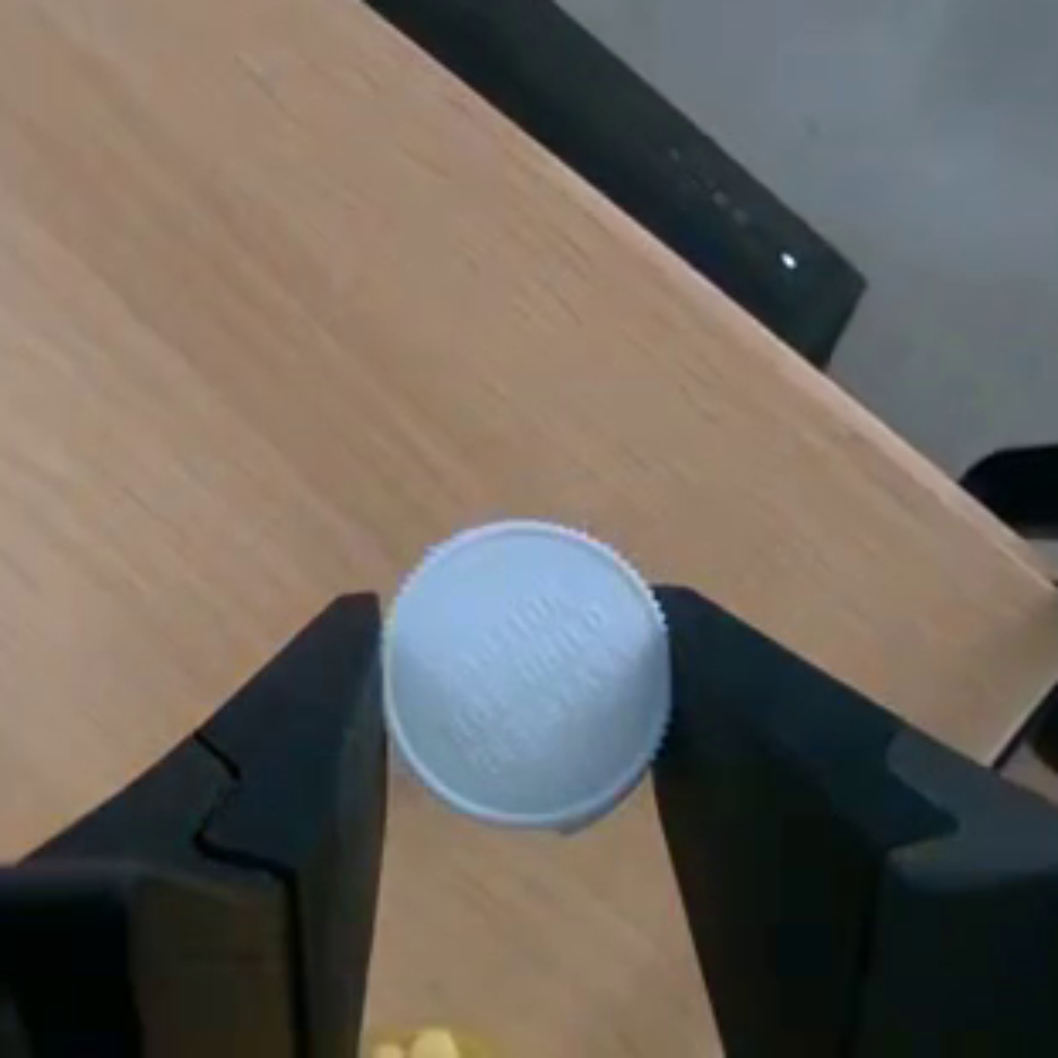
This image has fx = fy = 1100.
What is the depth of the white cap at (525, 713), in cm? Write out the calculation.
True size ≈ 2.6 cm
Endpoints: (525, 523), (525, 825)
Size in the image = 825 - 523 = 302 px
Distance = focal length · true size / size in the image = 1100 · 2.6 / 302 = 9.5 cm
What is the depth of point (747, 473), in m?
0.163
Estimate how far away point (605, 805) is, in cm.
9.3
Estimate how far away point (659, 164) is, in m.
0.668
